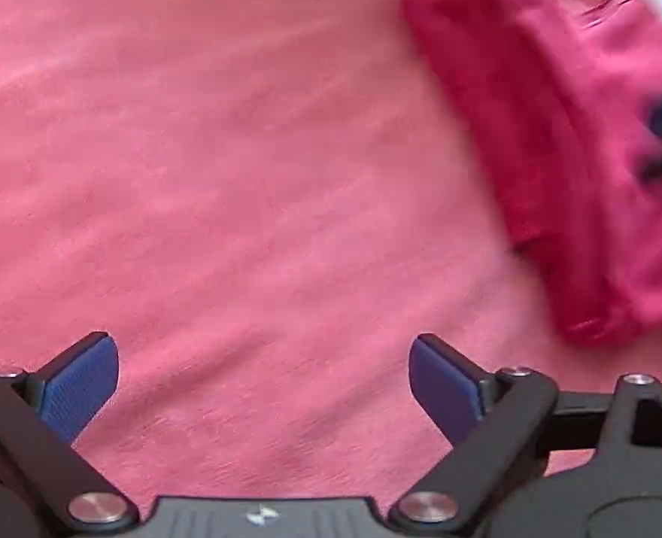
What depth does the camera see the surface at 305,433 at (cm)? about 19cm
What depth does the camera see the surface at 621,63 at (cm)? about 31cm
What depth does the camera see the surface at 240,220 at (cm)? about 22cm
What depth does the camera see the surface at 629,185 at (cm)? about 26cm
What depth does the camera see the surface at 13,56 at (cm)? about 23cm
